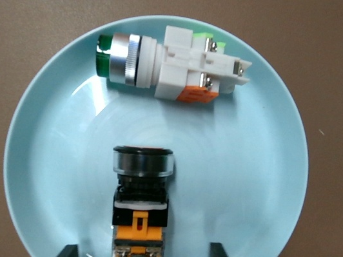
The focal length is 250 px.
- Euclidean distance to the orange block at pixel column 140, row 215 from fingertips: 4.6 cm.
